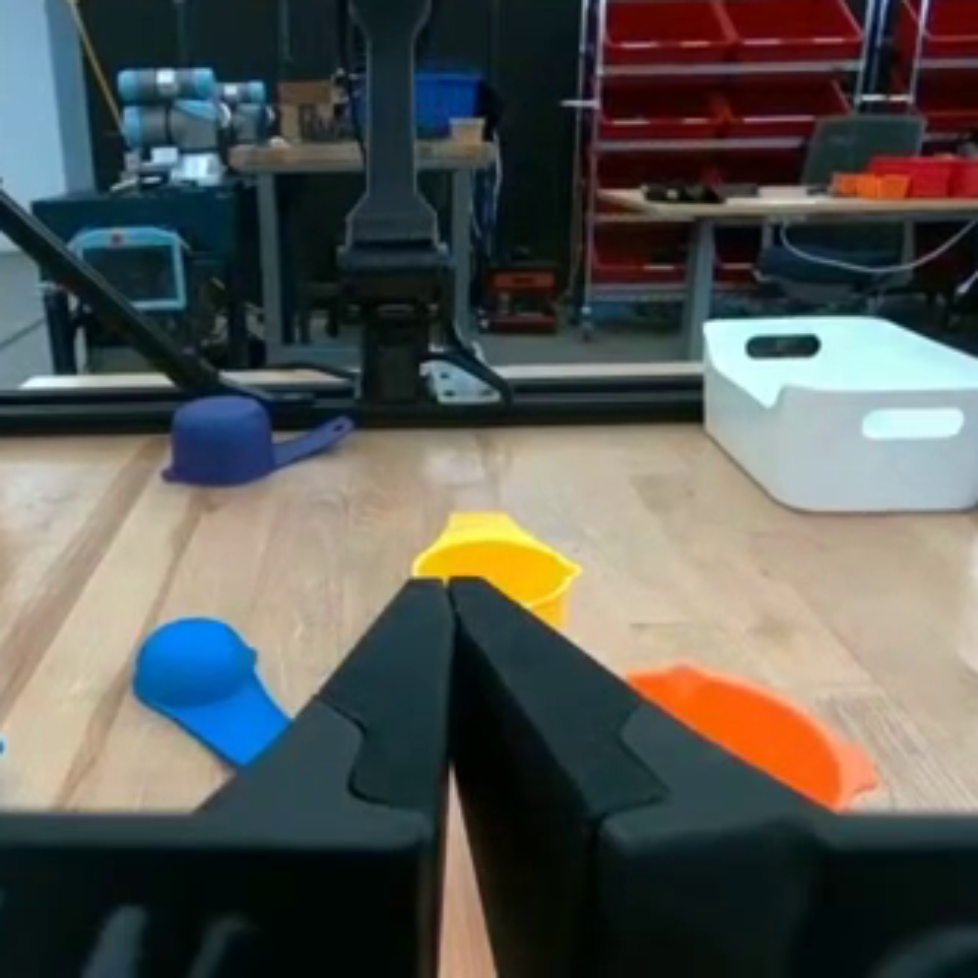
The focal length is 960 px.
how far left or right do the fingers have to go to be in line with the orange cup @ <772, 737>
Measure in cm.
12.4 to the right

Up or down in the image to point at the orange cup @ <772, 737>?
down

